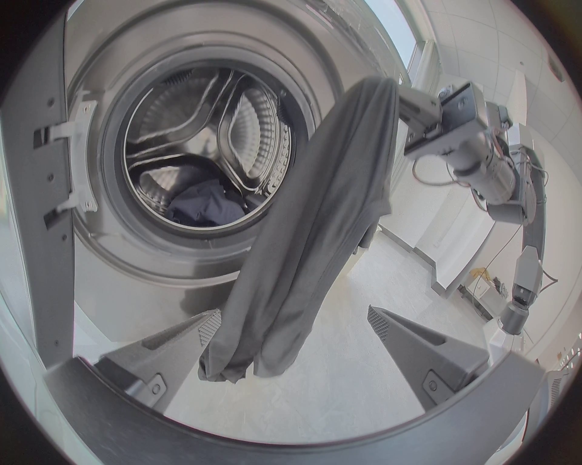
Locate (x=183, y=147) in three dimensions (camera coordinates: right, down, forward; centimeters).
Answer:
(-29.0, -22.9, 34.1)

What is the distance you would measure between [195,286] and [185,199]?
8.54 inches

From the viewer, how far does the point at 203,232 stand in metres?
0.29

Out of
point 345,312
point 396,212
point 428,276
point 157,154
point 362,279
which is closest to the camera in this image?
point 157,154

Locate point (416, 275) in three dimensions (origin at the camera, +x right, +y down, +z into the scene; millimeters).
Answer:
(1281, 450, 1320)

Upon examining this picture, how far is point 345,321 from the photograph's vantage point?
2.015ft

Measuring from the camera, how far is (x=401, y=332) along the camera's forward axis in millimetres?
61

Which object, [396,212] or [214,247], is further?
[396,212]

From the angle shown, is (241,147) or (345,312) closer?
(241,147)

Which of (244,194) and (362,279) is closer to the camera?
(244,194)

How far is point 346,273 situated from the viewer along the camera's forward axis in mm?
886

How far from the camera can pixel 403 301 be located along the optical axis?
879 millimetres

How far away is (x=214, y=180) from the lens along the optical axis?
42.9 cm

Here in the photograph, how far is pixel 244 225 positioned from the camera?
1.102 feet

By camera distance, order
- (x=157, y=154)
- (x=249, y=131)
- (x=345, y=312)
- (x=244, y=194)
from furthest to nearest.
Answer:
(x=345, y=312), (x=244, y=194), (x=249, y=131), (x=157, y=154)

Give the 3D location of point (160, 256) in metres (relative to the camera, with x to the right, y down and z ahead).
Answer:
(-0.205, 0.039, 0.202)

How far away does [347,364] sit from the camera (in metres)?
0.44

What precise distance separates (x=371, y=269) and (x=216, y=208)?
3.778ft

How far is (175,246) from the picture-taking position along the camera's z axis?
0.21 meters

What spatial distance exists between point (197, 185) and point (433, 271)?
8.551ft

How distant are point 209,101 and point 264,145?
0.723ft

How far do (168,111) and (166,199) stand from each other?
251mm

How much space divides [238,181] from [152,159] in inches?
10.76
